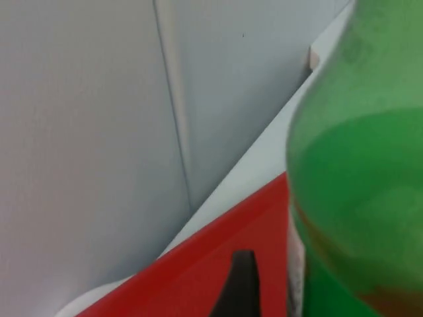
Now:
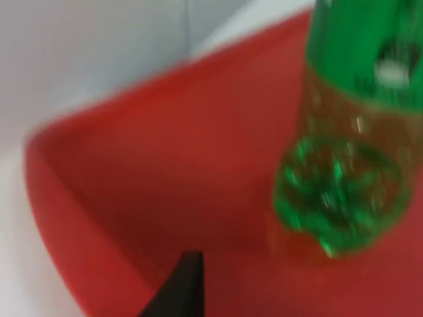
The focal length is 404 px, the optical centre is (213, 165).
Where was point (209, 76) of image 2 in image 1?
[206, 269]
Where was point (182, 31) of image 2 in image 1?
[183, 193]
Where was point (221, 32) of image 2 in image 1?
[225, 190]
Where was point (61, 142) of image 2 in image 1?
out of view
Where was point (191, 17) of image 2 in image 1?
[192, 177]
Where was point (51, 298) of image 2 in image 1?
out of view
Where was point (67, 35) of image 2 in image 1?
[31, 261]
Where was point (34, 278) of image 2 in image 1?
out of view
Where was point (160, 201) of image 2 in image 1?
out of view
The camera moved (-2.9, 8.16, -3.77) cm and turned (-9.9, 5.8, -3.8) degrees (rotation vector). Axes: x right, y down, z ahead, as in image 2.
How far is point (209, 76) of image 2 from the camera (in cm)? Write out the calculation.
Same point in image 1: (206, 269)
Lens distortion: small
Without the rotation = (206, 269) rotated by (9.9, -5.8, 3.8) degrees = (161, 196)
Disparity in y = 196 - 76 = 120 px
Pixels from centre = 196 - 165 = 31 px
Depth = (focal length × move down - pixels from centre × move ahead) / disparity = (404 × 8.16 - 31 × (-3.77)) / 120 = (3296.64 - (-116.87)) / 120 = 3413.51 / 120 = 28.4 cm
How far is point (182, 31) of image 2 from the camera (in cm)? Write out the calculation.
Same point in image 1: (183, 193)
Lens distortion: small
Without the rotation = (183, 193) rotated by (9.9, -5.8, 3.8) degrees = (142, 119)
Disparity in y = 119 - 31 = 88 px
Pixels from centre = 119 - 165 = -46 px
Depth = (focal length × move down - pixels from centre × move ahead) / disparity = (404 × 8.16 - (-46) × (-3.77)) / 88 = (3296.64 - 173.42) / 88 = 3123.22 / 88 = 35.5 cm
